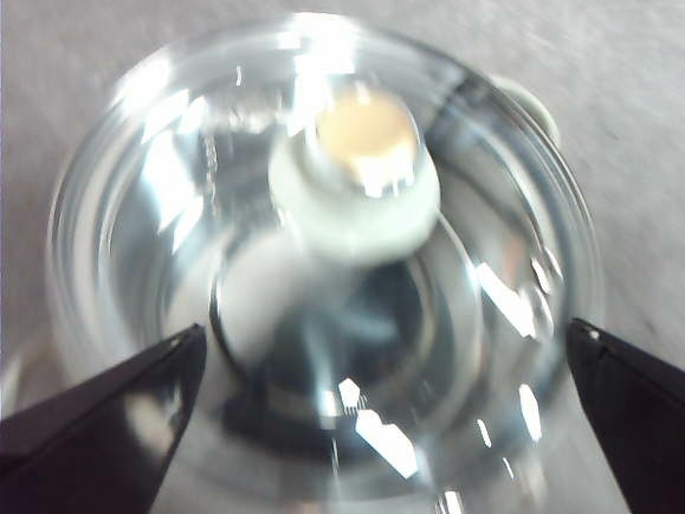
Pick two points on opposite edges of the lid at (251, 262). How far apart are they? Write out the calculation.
True size ≈ 24.1 cm
Endpoints: (50, 262), (596, 262)
Size in the image = 596 - 50 = 546 px
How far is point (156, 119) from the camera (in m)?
0.25
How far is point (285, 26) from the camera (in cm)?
25.8
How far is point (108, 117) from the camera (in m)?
0.24
